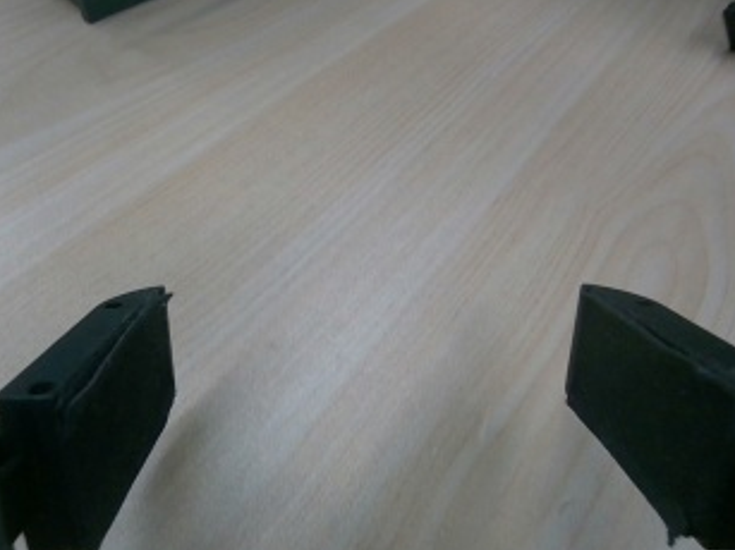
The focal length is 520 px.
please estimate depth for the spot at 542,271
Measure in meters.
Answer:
0.148 m
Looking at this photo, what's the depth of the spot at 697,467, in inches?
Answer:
2.8 in
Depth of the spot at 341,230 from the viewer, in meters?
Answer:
0.148 m
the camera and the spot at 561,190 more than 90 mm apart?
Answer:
yes
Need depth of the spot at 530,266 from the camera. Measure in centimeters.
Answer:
14.8 cm
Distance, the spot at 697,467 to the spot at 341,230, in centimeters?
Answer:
10.0 cm
